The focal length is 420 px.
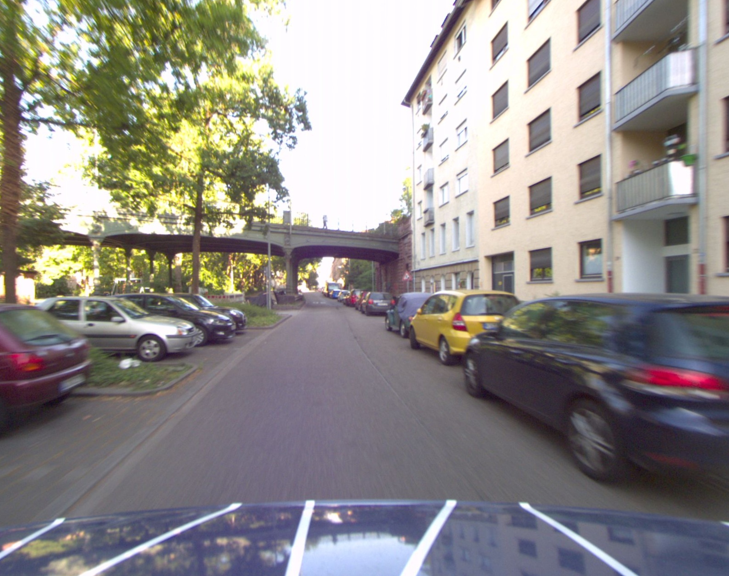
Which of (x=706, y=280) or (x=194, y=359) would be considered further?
(x=706, y=280)

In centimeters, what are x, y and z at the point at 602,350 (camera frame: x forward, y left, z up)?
(368, -188, -51)

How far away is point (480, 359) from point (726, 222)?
8777 millimetres

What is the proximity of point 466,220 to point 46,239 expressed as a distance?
21223 mm

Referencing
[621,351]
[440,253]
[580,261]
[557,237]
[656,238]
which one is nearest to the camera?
[621,351]

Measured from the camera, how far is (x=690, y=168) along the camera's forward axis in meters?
11.3

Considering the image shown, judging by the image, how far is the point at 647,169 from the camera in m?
13.8

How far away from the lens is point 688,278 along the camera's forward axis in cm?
1322

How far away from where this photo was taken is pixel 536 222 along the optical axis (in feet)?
59.9

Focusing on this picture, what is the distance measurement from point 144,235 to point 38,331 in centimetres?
2622

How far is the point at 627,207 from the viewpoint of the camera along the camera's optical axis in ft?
43.6

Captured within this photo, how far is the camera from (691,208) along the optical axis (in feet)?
37.3

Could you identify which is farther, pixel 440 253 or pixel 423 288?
pixel 423 288

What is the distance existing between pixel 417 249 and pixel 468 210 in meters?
10.1

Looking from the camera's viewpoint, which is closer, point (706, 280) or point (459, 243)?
point (706, 280)

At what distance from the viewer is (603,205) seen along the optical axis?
14543mm

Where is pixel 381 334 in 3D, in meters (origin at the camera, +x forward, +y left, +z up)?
(15.75, -0.45, -1.73)

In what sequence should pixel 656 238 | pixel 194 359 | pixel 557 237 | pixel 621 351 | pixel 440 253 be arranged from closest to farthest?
pixel 621 351 → pixel 194 359 → pixel 656 238 → pixel 557 237 → pixel 440 253

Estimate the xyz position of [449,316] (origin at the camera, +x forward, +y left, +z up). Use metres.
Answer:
(8.69, -1.60, -0.58)

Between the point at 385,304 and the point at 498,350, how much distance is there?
64.1 ft

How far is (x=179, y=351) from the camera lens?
27.6ft

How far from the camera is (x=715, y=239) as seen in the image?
433 inches

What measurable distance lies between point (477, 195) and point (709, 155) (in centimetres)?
1303
